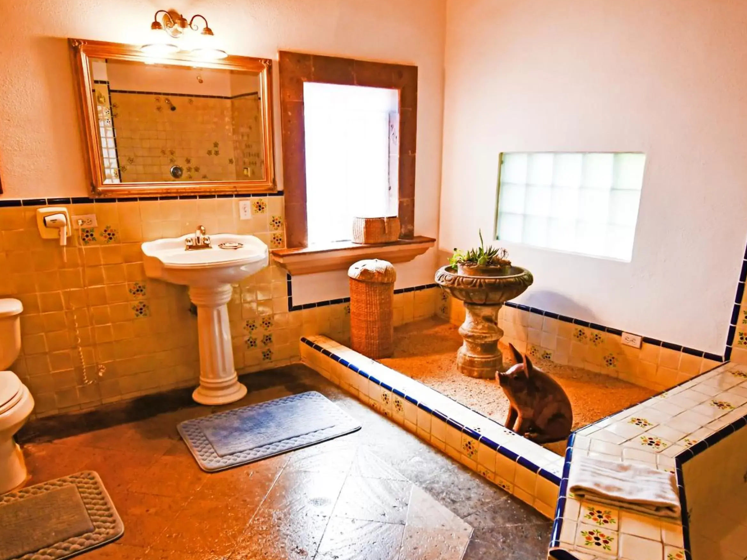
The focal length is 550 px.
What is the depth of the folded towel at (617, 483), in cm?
183.6
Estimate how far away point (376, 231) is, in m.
4.133
